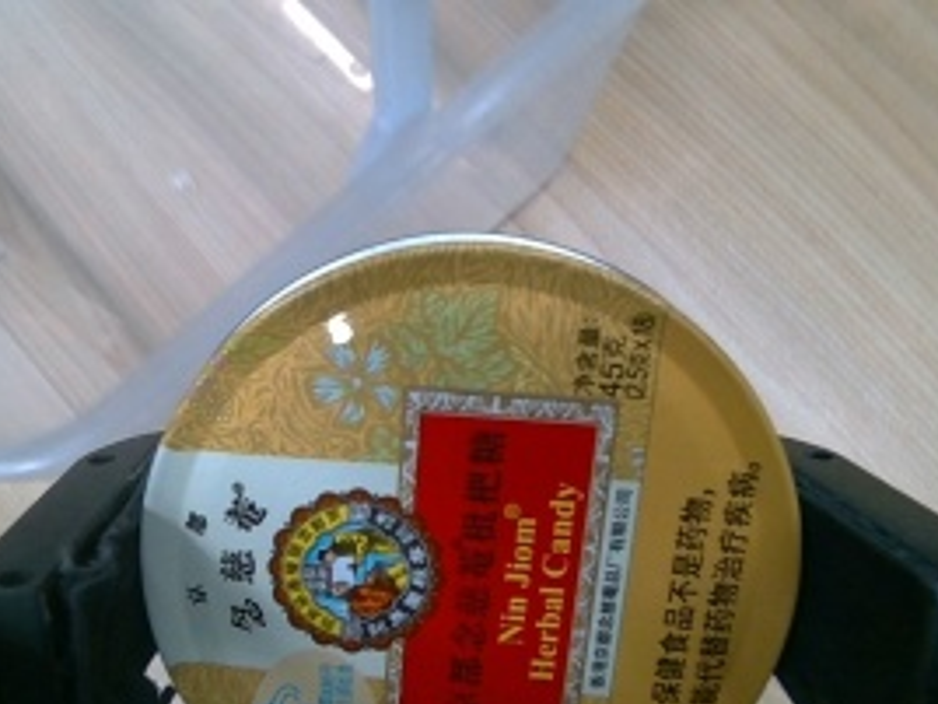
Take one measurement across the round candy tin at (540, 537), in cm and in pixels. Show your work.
Actual span ≈ 5.9 cm
Edges: (145, 537), (796, 537)
Span in the image = 796 - 145 = 651 px
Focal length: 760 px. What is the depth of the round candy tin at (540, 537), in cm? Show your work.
Depth = focal length · actual span / span in the image = 760 · 5.9 / 651 = 6.9 cm
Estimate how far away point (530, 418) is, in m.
0.066
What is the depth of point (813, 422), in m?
0.215
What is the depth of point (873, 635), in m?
0.065
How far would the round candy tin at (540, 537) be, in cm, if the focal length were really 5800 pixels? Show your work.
Depth = focal length · actual span / span in the image = 5800 · 5.9 / 651 = 52.6 cm
